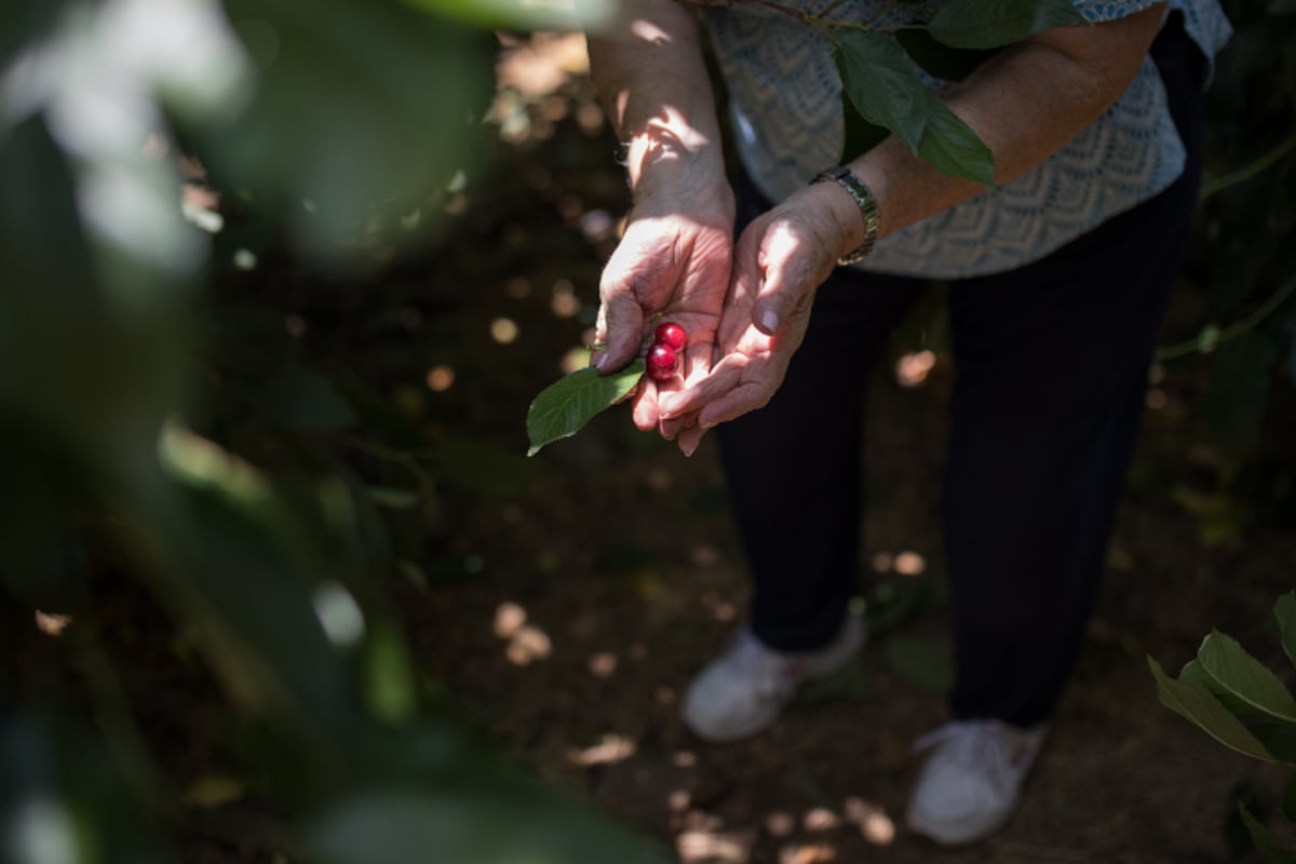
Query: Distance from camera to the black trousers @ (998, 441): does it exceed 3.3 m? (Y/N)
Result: N
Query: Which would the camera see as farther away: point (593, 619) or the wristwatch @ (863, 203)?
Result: Farther: point (593, 619)
